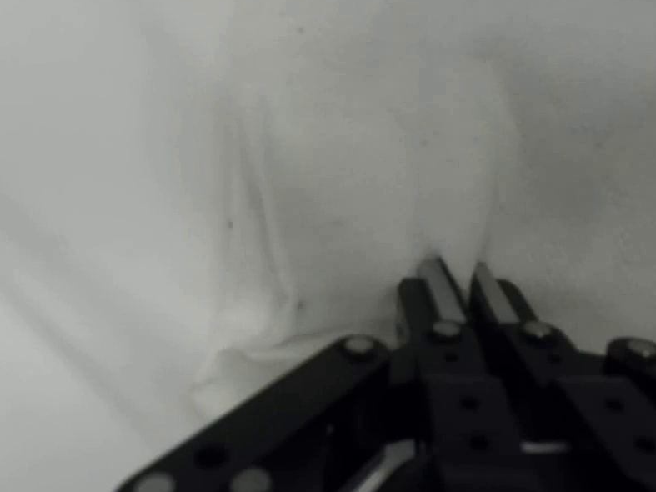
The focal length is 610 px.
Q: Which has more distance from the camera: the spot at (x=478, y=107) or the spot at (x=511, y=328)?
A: That's the spot at (x=478, y=107).
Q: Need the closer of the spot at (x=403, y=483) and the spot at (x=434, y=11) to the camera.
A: The spot at (x=403, y=483) is closest.
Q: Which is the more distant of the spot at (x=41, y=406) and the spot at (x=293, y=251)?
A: The spot at (x=41, y=406), I'd say.
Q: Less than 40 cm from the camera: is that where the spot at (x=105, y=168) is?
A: Yes
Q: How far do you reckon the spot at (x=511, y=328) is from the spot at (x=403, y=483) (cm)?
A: 5.0 cm or so.
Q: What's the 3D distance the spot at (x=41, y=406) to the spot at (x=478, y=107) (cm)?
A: Roughly 19.7 cm.
